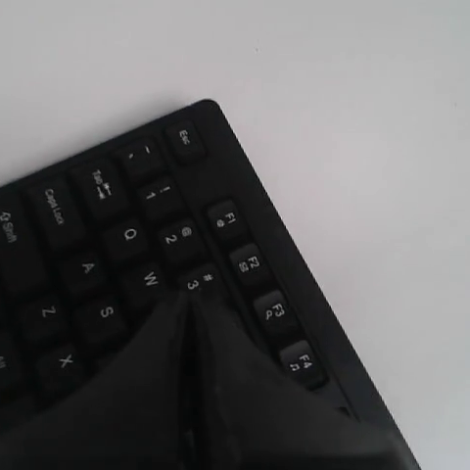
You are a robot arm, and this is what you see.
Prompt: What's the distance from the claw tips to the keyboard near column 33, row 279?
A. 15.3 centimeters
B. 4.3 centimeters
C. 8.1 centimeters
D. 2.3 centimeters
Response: C.

